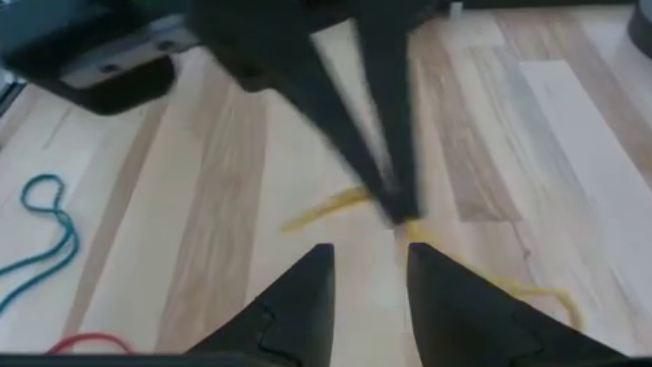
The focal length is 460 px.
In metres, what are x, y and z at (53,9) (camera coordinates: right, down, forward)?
(-0.074, -0.047, 0.126)

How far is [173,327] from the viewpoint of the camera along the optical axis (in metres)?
0.253

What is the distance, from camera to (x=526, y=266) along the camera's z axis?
27.2cm

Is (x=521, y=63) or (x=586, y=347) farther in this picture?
(x=521, y=63)

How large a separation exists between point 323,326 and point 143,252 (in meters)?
0.239

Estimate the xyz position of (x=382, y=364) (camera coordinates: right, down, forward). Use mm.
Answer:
(29, 91, 235)

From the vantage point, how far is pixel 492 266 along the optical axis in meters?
0.273

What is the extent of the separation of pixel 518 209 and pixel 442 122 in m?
0.098

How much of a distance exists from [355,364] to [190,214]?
0.480 ft

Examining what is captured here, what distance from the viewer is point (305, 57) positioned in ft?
0.405

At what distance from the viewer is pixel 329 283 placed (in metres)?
0.088

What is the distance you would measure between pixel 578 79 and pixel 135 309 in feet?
1.272

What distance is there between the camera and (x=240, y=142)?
358 millimetres

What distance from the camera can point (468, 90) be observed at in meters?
0.395

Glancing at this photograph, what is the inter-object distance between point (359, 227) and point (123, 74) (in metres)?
0.177

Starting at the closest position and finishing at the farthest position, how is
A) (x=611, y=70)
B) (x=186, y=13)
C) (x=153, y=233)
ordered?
(x=186, y=13), (x=153, y=233), (x=611, y=70)

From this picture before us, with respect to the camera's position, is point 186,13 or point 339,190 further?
point 339,190

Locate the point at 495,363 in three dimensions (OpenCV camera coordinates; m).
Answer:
(0.023, 0.025, 0.064)

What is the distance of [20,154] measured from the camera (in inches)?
14.13

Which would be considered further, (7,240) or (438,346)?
(7,240)

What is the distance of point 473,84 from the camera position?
1.311ft

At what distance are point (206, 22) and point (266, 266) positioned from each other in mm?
183

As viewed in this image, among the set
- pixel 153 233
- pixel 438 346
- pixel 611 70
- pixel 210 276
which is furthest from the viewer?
pixel 611 70
